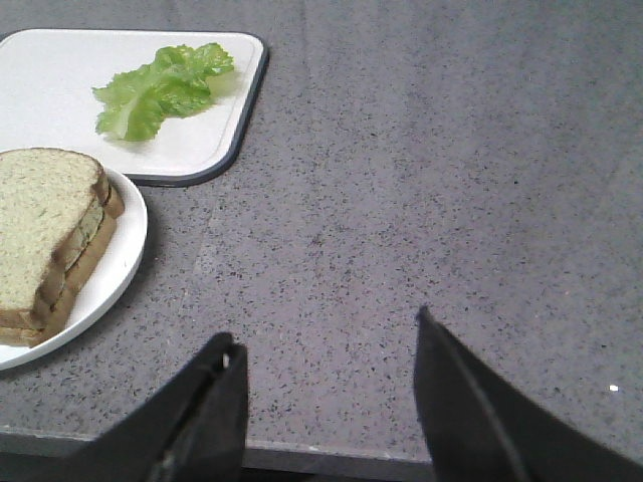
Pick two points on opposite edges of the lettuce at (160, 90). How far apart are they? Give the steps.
True size ≈ 14.0 cm
Edge pixels: (96, 125), (228, 54)
Size in pixels = sqrt((228 - 96)^2 + (125 - 54)^2) = 150 px
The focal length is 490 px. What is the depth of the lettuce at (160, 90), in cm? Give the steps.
Distance = focal length * true size / size in pixels = 490 * 14.0 / 150 = 45.7 cm
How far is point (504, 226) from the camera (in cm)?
36.5
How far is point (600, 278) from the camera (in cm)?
33.1
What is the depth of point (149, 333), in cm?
31.5
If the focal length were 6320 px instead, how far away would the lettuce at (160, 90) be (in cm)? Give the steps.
Distance = focal length * true size / size in pixels = 6320 * 14.0 / 150 = 589.9 cm
